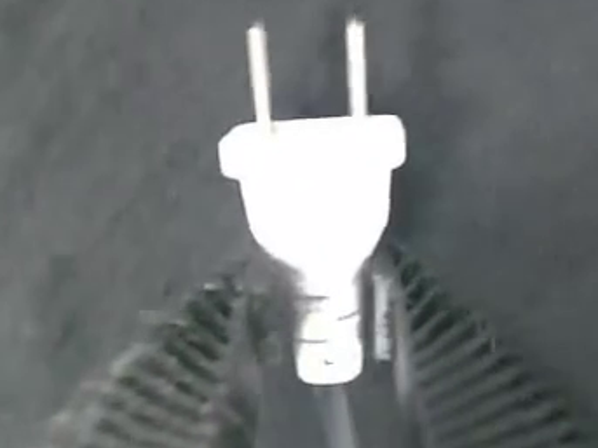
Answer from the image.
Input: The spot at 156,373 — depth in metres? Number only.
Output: 0.100
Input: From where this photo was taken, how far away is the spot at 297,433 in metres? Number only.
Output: 0.142
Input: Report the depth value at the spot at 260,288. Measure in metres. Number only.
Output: 0.117
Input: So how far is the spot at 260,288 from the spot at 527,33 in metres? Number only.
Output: 0.057
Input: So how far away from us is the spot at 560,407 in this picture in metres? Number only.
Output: 0.091
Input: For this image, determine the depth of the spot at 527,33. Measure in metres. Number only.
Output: 0.120
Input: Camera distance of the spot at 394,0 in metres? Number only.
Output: 0.119
